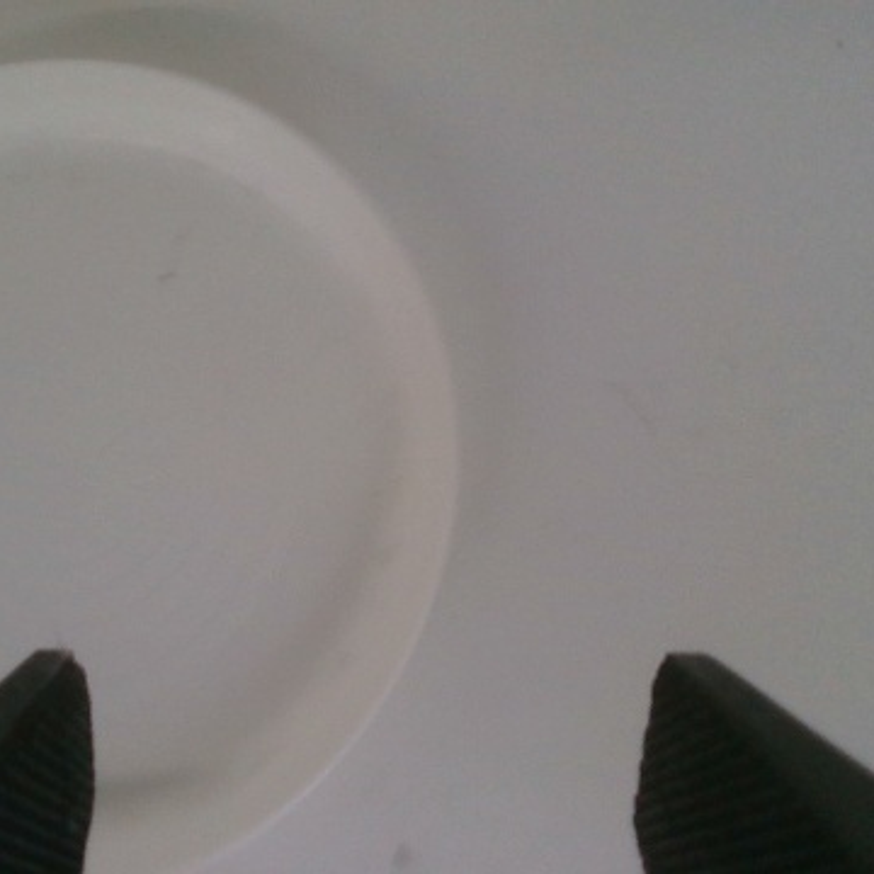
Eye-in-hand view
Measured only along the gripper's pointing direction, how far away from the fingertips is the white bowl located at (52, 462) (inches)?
5.6 inches

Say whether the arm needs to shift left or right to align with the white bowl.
left

